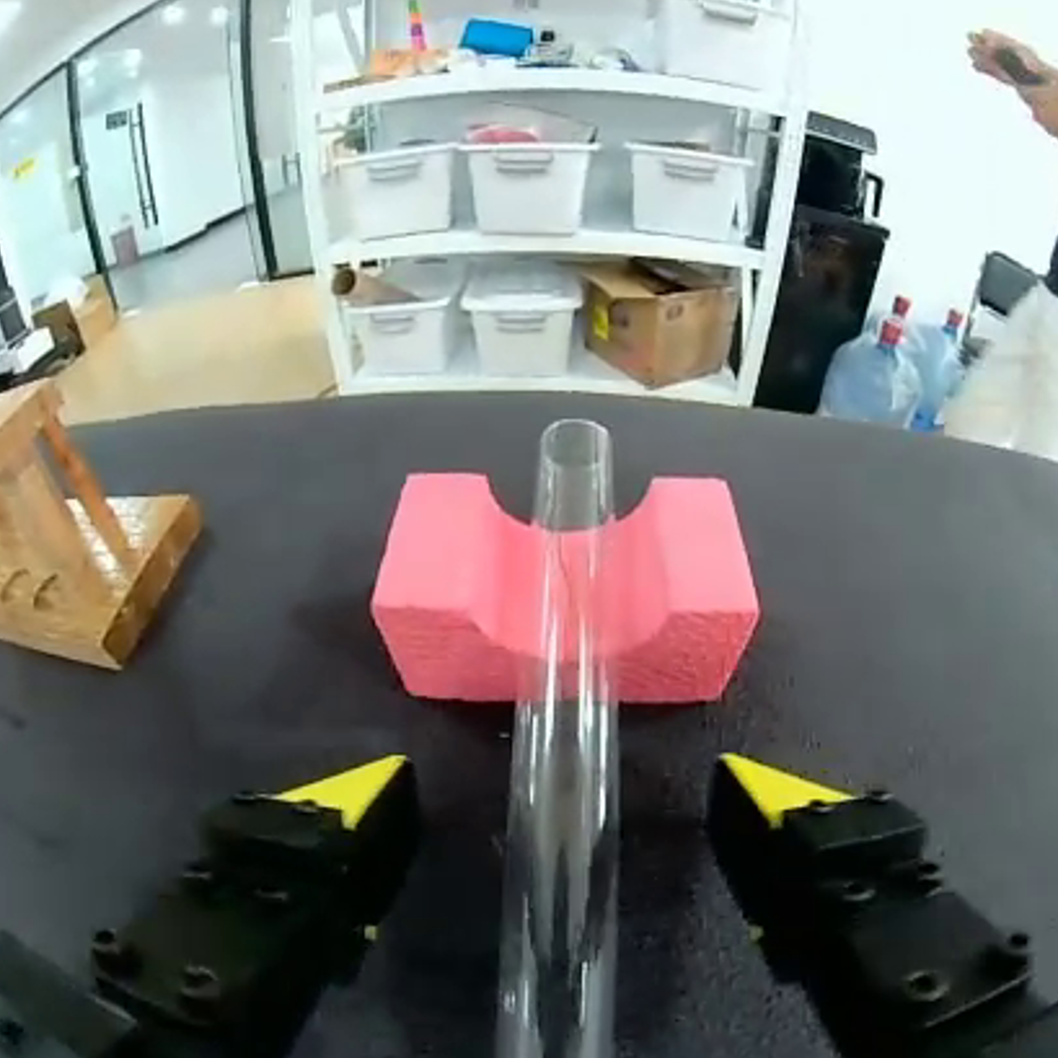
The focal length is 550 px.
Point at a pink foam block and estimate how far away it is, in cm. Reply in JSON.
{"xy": [679, 601], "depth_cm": 10.8}
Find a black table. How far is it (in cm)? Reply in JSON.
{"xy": [1028, 640], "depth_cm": 15.0}
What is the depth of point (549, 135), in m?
0.892
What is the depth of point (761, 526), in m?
0.182
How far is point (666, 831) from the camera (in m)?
0.110
